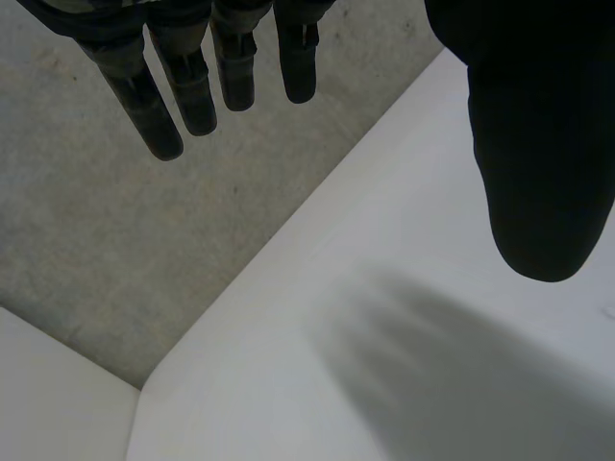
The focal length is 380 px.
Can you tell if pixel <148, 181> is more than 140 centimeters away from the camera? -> Nope
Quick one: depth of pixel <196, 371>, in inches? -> 19.5
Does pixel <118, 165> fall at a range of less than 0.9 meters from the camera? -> Yep
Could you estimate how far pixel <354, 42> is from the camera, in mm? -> 644
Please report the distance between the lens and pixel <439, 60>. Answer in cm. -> 65.8
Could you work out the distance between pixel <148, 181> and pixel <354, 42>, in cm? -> 41.4
